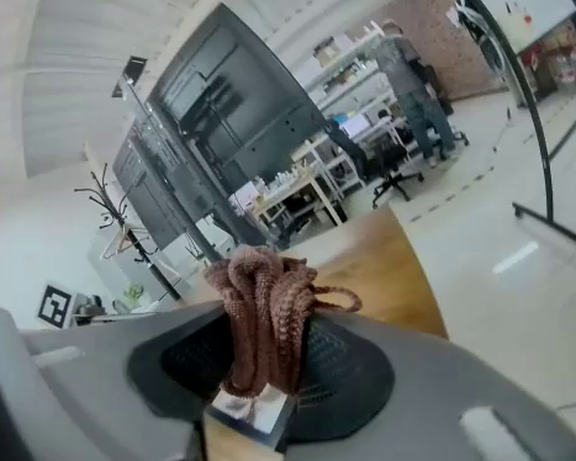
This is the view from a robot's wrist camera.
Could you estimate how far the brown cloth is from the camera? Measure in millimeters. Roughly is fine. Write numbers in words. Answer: ninety-four millimetres
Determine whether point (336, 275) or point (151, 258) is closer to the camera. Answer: point (336, 275)
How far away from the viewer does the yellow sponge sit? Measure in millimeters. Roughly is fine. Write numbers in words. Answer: not found
